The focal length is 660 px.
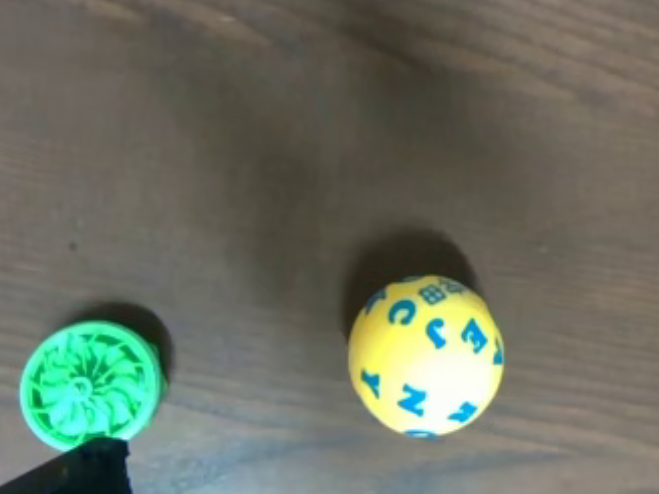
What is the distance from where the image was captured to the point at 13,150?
31.8cm

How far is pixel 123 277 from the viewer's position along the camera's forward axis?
0.310 m

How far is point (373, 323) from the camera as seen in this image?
260 millimetres

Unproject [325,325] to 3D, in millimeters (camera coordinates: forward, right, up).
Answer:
(310, -1, -37)

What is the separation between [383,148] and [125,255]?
0.129m

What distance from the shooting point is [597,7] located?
34.4 centimetres

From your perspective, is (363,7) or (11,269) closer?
(11,269)

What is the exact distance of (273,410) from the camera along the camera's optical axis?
303 mm

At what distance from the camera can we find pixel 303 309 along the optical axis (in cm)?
31.1

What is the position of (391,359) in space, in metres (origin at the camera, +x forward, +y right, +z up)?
(0.250, 0.025, -0.043)

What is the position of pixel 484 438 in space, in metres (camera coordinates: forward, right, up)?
(0.304, 0.074, -0.091)

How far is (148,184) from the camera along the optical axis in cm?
31.8

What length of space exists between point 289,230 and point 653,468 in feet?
0.704

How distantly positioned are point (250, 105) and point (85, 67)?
0.077m

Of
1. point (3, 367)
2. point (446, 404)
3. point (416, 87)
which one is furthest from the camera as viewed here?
point (416, 87)

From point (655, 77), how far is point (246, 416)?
0.277 metres

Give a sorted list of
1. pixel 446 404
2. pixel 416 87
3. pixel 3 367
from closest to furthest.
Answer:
pixel 446 404, pixel 3 367, pixel 416 87

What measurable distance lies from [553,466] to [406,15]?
0.784 feet

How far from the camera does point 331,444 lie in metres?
0.301

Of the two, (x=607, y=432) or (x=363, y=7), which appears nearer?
(x=607, y=432)

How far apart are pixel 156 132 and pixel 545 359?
21.5 cm

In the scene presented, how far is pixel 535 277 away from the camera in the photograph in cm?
31.8

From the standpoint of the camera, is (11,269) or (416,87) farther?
(416,87)
